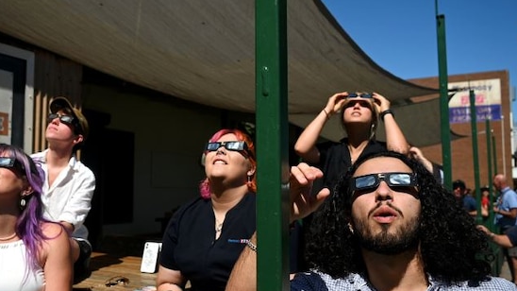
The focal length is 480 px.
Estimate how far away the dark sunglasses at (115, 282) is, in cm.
274.8
